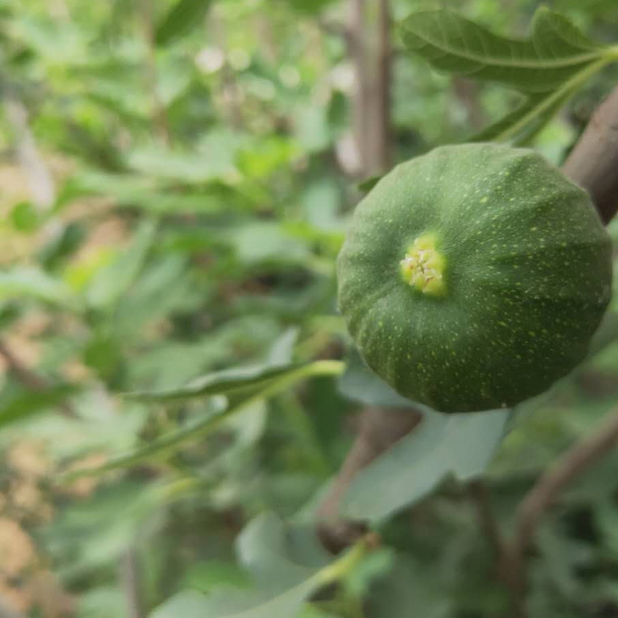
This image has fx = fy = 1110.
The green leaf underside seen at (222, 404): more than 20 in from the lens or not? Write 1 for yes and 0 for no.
0
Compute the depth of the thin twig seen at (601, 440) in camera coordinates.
40.6 cm
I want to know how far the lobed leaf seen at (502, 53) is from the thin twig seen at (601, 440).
21.3 cm
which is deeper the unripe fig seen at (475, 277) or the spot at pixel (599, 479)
the spot at pixel (599, 479)
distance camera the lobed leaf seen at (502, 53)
23.4 cm
